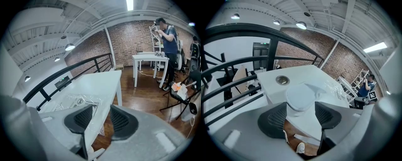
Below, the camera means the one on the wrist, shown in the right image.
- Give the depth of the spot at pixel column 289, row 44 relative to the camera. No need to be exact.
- The depth is 351 cm.
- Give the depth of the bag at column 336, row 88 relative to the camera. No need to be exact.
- The depth is 46 cm.
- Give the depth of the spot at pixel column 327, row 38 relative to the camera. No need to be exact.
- The depth is 209 cm.
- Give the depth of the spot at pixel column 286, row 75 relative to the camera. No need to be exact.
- The depth is 25 cm.
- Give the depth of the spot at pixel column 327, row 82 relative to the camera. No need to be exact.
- The depth is 45 cm.
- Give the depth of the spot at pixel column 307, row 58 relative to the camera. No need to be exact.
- The depth is 316 cm.
